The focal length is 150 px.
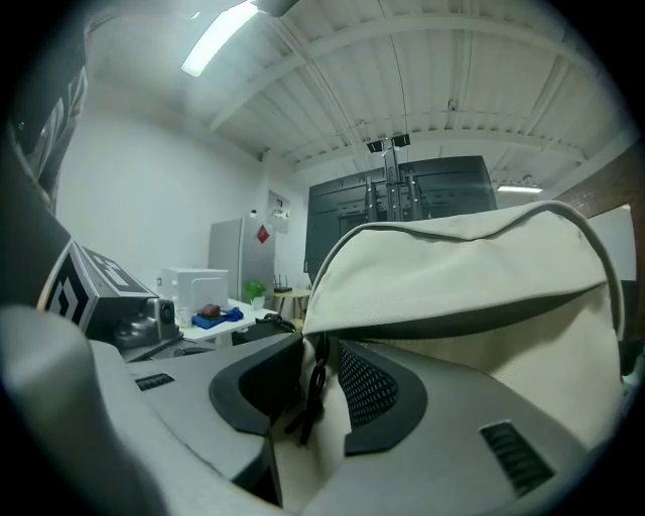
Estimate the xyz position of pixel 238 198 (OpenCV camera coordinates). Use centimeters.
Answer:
(-114.1, -81.2, 184.4)

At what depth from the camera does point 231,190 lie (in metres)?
1.751

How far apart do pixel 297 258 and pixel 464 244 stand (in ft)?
8.548

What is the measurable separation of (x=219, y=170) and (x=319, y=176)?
192.5 centimetres

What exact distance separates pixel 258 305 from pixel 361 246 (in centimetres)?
101.5

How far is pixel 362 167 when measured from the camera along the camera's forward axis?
257.4 cm

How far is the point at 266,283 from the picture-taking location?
1.643m

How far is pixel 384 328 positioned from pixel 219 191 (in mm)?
2195

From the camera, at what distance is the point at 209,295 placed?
74.6 cm

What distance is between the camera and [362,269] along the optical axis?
13.7 centimetres

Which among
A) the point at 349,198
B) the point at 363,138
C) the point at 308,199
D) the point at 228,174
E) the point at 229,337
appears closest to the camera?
the point at 229,337

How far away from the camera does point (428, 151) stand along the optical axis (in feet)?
6.195

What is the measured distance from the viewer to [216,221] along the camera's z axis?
5.254 ft

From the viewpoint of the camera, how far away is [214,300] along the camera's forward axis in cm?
77.3

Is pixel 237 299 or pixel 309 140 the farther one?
pixel 309 140

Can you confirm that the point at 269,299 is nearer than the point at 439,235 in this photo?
No

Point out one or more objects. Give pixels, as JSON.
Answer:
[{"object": "dark zipper pull cord", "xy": [308, 398]}]

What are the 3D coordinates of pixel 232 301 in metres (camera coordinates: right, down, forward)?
(-0.686, 0.335, 1.041)
